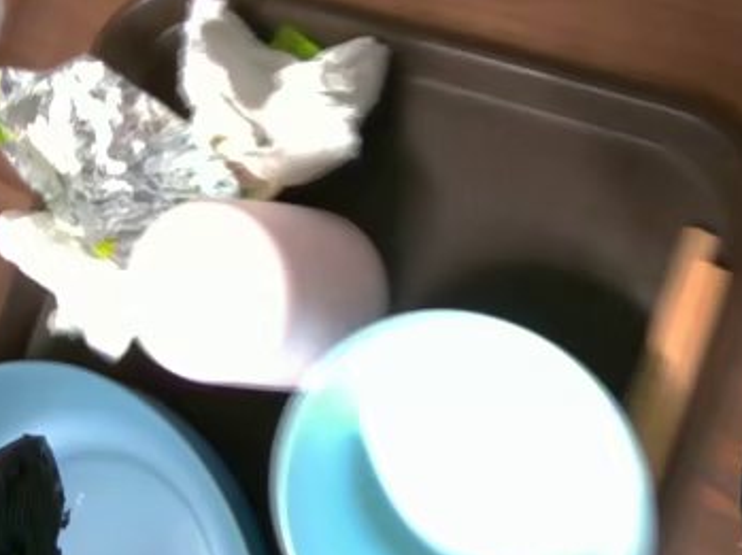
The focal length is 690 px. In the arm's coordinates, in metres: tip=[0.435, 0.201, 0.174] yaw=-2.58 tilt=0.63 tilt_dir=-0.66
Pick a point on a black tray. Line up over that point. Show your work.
Black tray: pixel (524, 190)
Going straight down, the gripper lands at: (500, 405)
Offset right in the image ≈ 0.011 m
Offset up in the image ≈ 0.084 m
Image right, in the arm's axes = (cos(yaw), sin(yaw)) = (cos(-2.58), sin(-2.58)) = (-0.846, -0.533)
Image up, in the arm's axes = (-sin(yaw), cos(yaw)) = (0.533, -0.846)
Move = offset right × image right + offset up × image up = 0.011 × (-0.846, -0.533) + 0.084 × (0.533, -0.846) = (0.035, -0.077) m
Target = tip + move = (0.435, 0.201) + (0.035, -0.077) = (0.470, 0.124) m
Length of the move = √(0.035² + (-0.077)²) = 0.085 m
Lined up already (within 0.02 m)? 0.085 ≥ 0.02, so no
